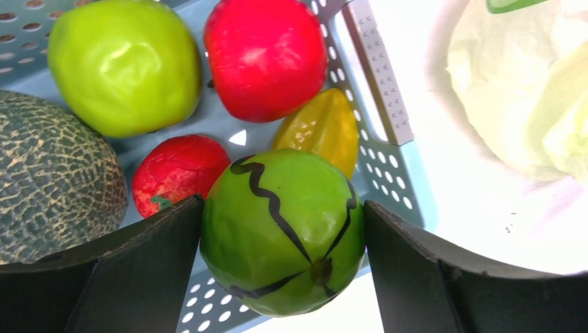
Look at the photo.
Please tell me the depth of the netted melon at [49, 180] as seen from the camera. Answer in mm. 136 mm.
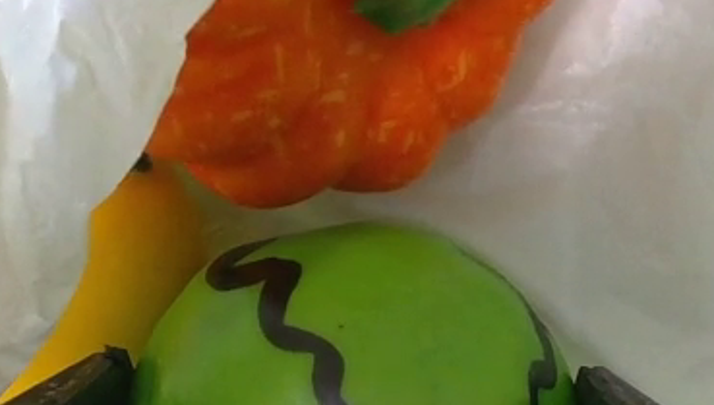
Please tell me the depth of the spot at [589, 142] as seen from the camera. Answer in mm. 162 mm.
